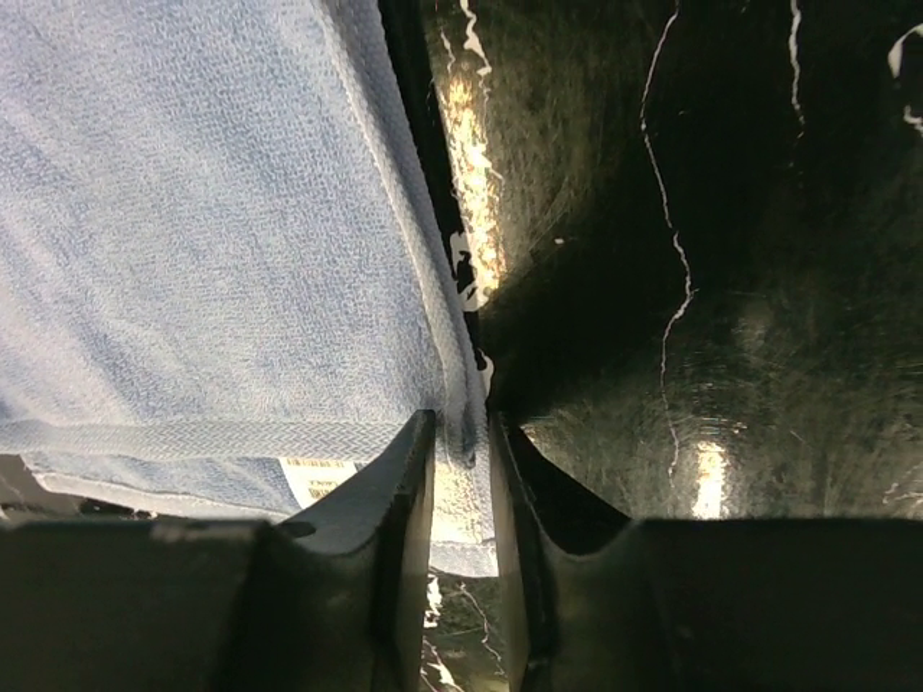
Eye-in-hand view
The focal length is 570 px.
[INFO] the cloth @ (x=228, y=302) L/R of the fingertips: Left
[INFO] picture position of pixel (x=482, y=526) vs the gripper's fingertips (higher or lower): Lower
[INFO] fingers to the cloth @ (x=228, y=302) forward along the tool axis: 31 millimetres
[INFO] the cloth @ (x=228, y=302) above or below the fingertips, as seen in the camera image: Above
